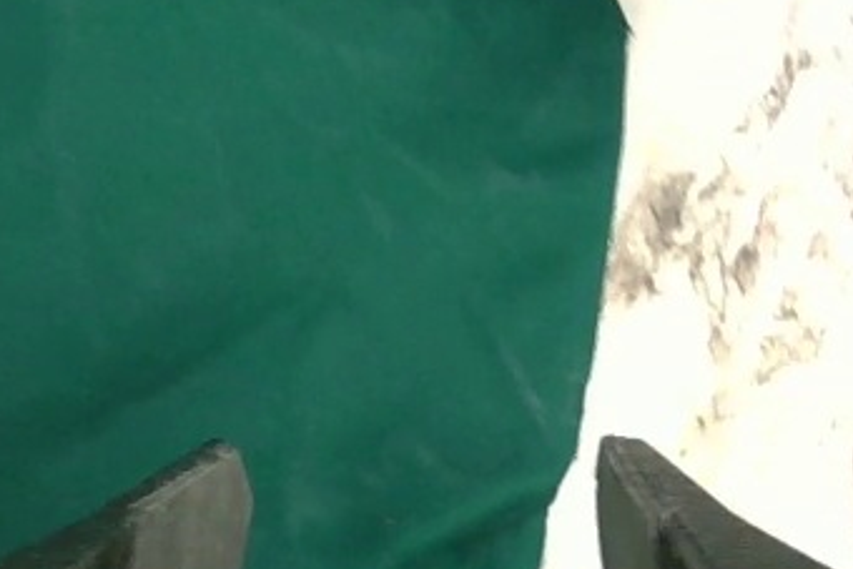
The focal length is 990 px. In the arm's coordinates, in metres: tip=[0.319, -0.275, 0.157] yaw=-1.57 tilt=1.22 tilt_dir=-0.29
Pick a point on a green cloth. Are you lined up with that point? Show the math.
Green cloth: at (141, 93)
Going straight down, the gripper lands at: (199, 499)
Offset right in the image ~ -0.020 m
Offset up in the image ~ 0.087 m
Image right, in the arm's axes = (cos(yaw), sin(yaw)) = (cos(-1.57), sin(-1.57)) = (0.001, -1.000)
Image up, in the arm's axes = (-sin(yaw), cos(yaw)) = (1.000, 0.001)
Move = offset right * image right + offset up * image up = -0.020 * (0.001, -1.000) + 0.087 * (1.000, 0.001) = (0.087, 0.020) m
Target = tip + move = (0.319, -0.275) + (0.087, 0.020) = (0.406, -0.255) m
Length of the move = sqrt(0.087**2 + 0.020**2) = 0.089 m
Lined up (within 0.02 m)? 0.089 >= 0.02, so no
